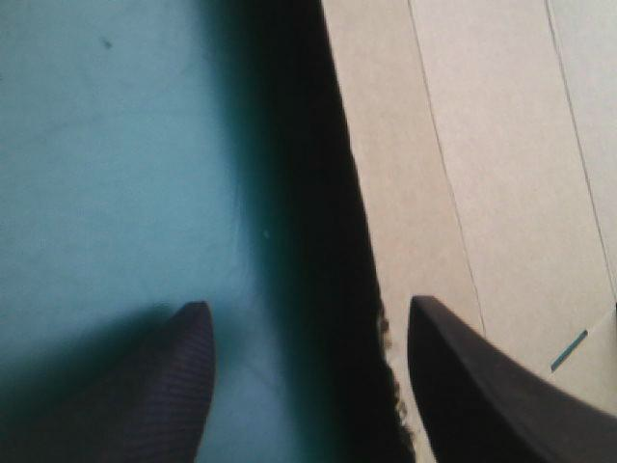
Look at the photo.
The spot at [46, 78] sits 11.1 centimetres from the camera.
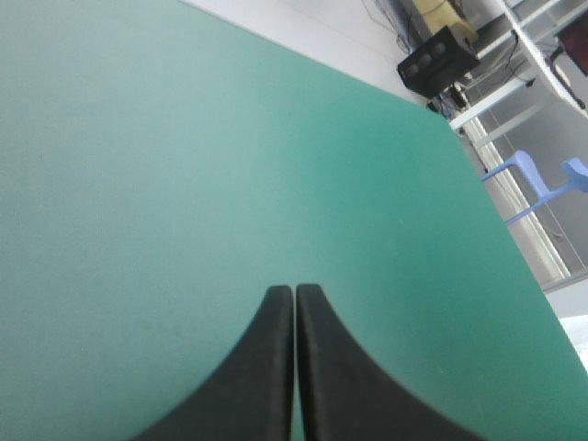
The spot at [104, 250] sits 23.8 centimetres from the camera.
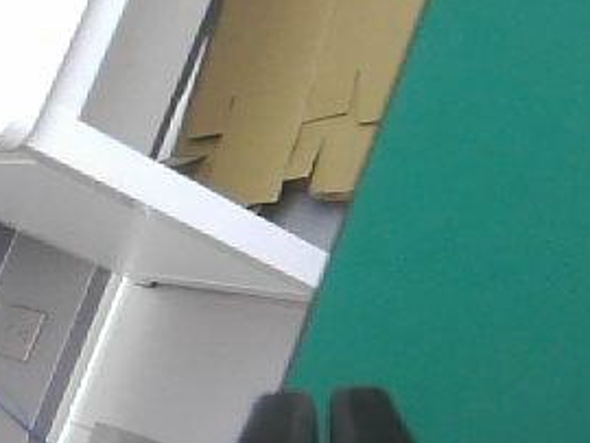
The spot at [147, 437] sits 164.5 centimetres from the camera.
